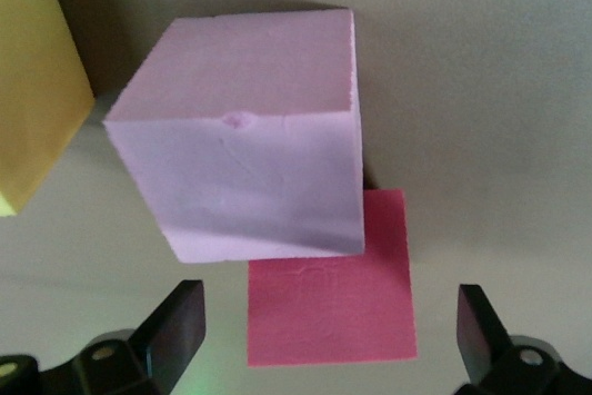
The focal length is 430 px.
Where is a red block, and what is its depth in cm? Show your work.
Pixel: (331, 276)
Opposite edges: (248, 283), (410, 273)
Span in the image = √((410 − 248)² + (283 − 273)²) = 162 px
Actual span ≈ 6.0 cm
Depth = focal length × actual span / span in the image = 430 × 6.0 / 162 = 15.9 cm
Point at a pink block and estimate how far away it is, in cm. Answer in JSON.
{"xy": [244, 149], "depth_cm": 11.1}
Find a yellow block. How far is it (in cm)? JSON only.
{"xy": [34, 115], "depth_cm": 13.4}
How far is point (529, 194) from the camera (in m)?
0.217
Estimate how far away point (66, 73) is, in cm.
15.0
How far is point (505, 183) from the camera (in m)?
0.211
